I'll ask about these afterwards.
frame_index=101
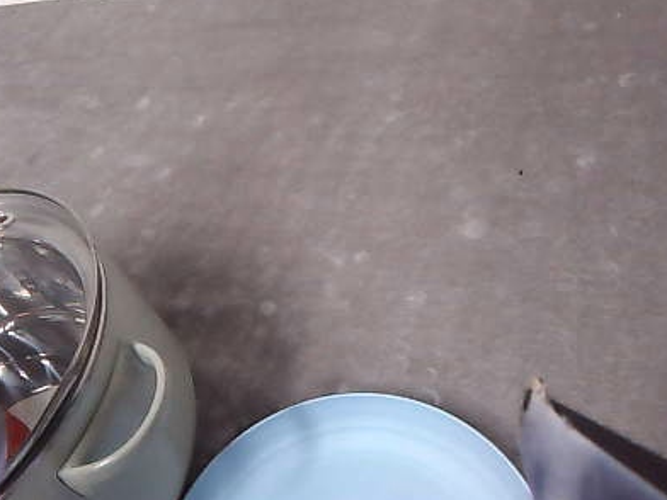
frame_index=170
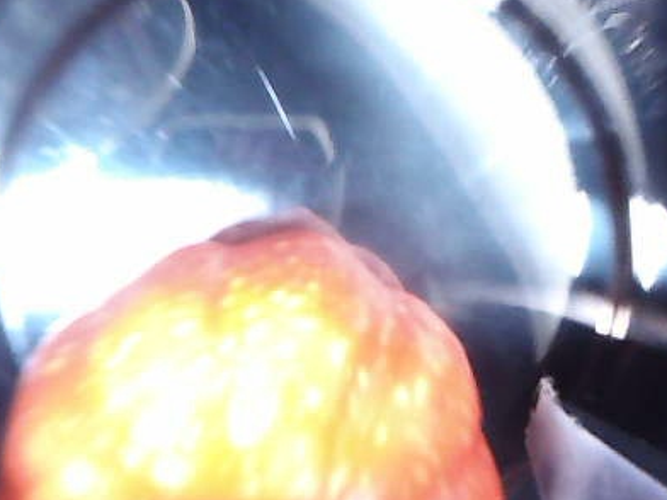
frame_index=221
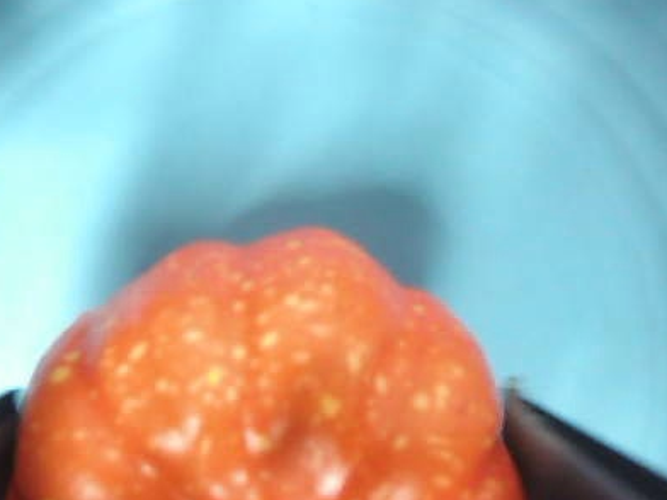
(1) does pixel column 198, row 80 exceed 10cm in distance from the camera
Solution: Yes.
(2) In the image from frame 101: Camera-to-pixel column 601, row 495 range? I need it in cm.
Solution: That's 11cm.
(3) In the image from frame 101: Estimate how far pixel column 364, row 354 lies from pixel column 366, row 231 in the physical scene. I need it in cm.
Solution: Approximately 10cm.
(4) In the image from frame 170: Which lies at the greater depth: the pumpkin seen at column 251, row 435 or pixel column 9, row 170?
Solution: Pixel column 9, row 170 is deeper.
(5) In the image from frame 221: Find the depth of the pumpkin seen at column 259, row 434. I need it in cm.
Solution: Depth: 10cm.
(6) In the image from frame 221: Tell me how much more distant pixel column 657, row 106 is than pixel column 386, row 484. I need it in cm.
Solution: 5cm, approximately.
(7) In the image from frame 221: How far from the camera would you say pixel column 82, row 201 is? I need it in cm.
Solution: 16cm, roughly.
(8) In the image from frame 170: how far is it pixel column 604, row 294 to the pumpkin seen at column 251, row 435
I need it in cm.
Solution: About 11cm, straight-line.
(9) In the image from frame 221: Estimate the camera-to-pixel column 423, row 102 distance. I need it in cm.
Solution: 16cm, roughly.
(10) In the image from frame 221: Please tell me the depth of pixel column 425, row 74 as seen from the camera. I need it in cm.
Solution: Roughly 16cm from the viewpoint.
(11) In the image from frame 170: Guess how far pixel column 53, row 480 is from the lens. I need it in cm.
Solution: Pixel column 53, row 480 sits about 10cm away.
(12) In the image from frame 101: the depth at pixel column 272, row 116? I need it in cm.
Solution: Roughly 66cm from the viewpoint.
